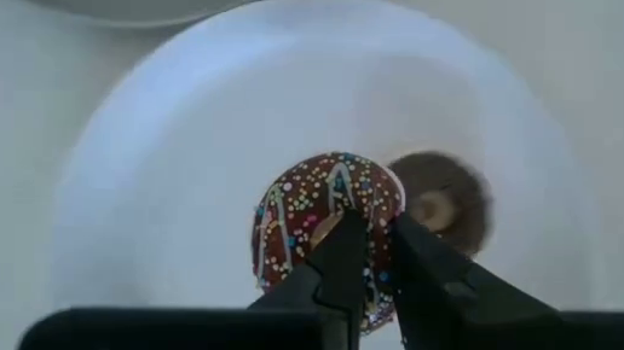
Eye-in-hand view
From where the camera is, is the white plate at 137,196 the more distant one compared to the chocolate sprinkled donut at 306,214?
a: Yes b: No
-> a
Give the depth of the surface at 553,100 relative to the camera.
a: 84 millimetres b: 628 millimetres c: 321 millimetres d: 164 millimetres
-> d
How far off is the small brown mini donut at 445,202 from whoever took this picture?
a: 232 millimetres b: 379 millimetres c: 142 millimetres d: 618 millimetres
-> c
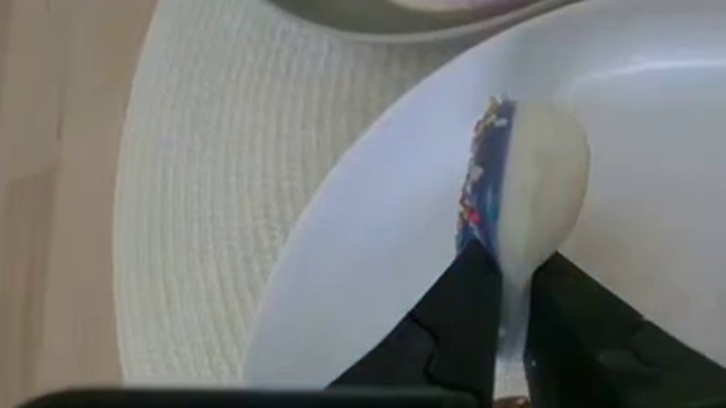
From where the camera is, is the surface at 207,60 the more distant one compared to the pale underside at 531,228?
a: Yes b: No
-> a
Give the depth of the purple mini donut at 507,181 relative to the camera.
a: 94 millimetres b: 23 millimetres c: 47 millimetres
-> a
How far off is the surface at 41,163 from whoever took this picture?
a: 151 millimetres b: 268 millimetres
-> b
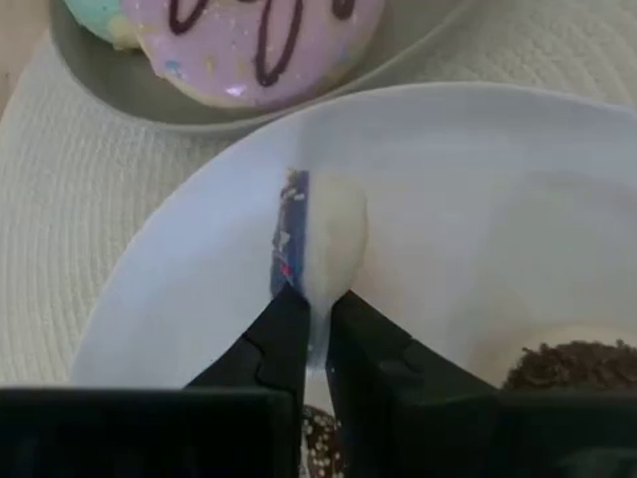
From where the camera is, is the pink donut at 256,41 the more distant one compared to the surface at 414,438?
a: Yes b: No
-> a
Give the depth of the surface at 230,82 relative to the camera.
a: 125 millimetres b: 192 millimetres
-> a
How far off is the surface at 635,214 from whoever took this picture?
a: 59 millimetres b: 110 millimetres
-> b
